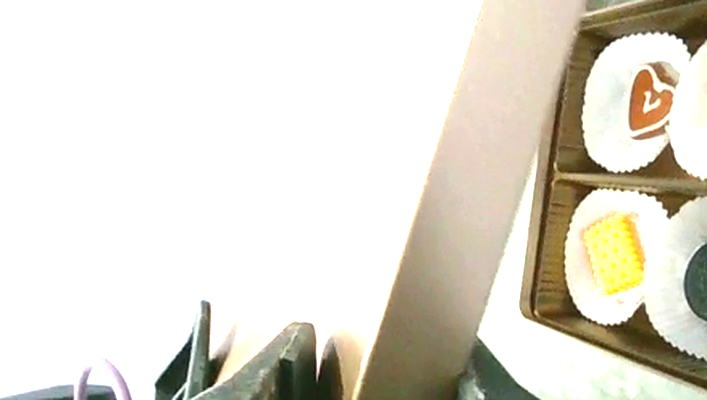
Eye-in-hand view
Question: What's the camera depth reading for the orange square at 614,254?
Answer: Approximately 43.7 cm

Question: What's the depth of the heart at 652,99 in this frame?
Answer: Approximately 42.5 cm

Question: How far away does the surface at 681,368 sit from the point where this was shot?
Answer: Approximately 34.3 cm

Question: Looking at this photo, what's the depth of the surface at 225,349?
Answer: Approximately 30.0 cm

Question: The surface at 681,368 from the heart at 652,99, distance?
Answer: Approximately 17.1 cm

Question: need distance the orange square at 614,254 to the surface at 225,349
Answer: Approximately 26.2 cm

